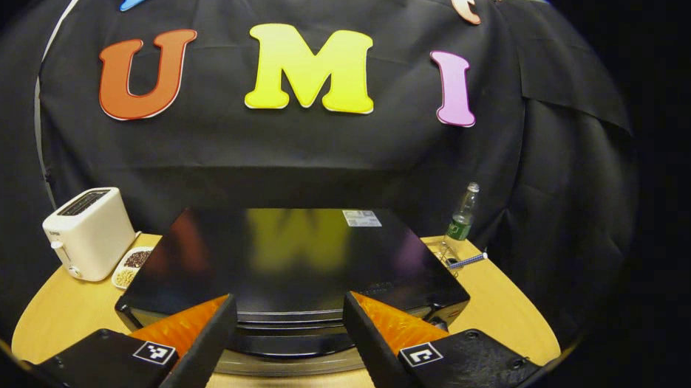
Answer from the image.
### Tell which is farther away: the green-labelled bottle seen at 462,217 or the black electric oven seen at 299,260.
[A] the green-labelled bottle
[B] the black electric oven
A

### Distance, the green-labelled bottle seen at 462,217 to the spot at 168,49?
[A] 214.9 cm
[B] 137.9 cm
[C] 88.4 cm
C

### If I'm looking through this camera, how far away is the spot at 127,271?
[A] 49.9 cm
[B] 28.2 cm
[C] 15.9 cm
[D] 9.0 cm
B

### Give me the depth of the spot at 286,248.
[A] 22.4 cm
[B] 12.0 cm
A

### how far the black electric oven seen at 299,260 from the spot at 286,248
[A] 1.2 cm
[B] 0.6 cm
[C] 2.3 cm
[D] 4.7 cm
C

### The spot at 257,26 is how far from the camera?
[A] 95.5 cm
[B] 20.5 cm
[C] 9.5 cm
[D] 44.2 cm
D

